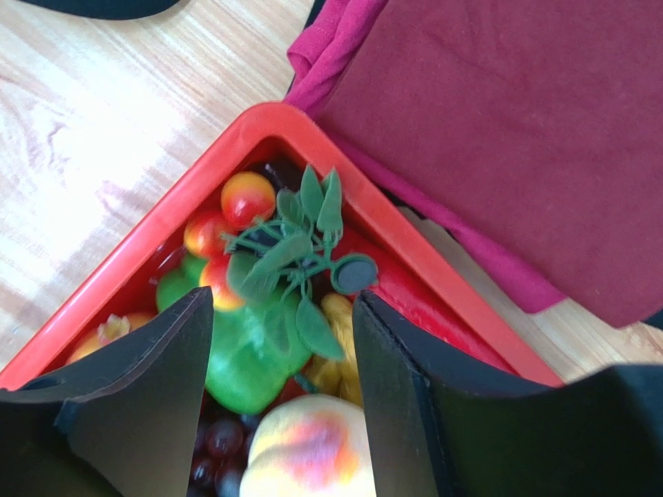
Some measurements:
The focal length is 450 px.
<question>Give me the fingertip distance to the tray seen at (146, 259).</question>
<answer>0.076 metres away.</answer>
